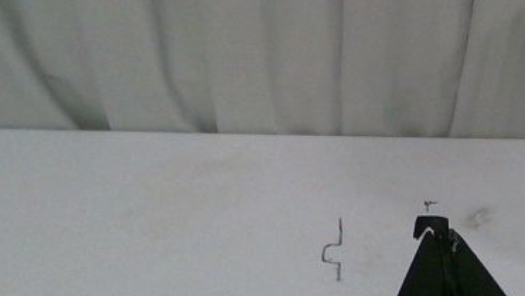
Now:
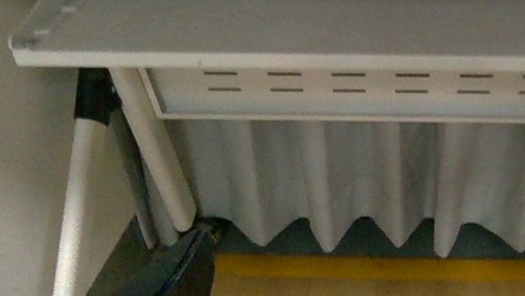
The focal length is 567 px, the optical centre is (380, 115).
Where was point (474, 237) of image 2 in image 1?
hidden
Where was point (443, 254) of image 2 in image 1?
hidden
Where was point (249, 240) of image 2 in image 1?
hidden
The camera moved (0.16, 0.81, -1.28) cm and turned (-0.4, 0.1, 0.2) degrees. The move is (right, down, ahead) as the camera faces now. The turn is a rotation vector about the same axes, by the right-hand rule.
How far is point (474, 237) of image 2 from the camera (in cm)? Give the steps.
Same point in image 1: hidden, so can't triangulate
Depth by eye ≈ 100.4 cm
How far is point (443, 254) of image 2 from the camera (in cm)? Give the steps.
Same point in image 1: hidden, so can't triangulate
Depth by eye ≈ 96.9 cm
